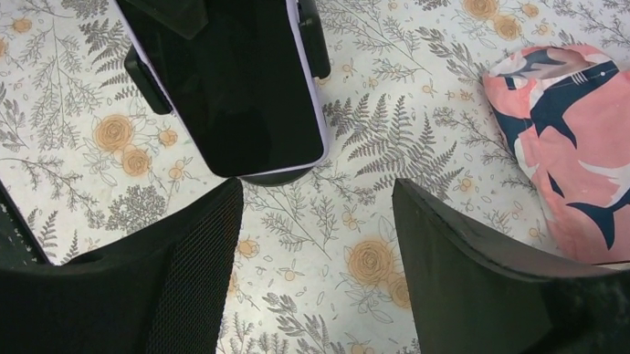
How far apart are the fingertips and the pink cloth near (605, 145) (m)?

The gap from the gripper tips to the pink cloth near (605, 145) is around 0.333 m.

